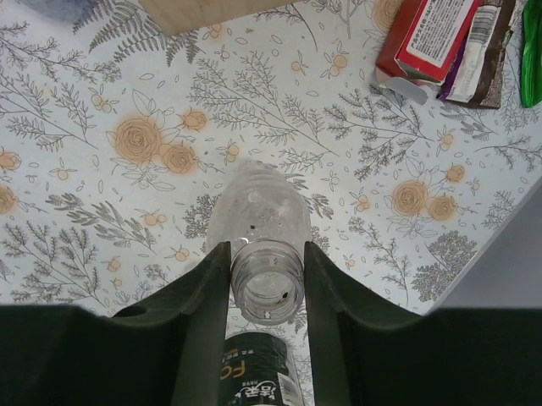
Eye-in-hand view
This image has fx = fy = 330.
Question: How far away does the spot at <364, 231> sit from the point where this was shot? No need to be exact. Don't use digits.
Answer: Thirty-six centimetres.

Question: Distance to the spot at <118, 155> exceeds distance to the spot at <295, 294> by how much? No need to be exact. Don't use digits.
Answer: Seventeen centimetres.

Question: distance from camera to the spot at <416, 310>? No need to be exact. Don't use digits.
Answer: Thirty-nine centimetres.

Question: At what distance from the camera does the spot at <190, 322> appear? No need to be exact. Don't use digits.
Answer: Seven centimetres.

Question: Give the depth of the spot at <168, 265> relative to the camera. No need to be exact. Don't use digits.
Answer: Thirty-four centimetres.

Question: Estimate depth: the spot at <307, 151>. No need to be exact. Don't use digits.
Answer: Thirty-three centimetres.

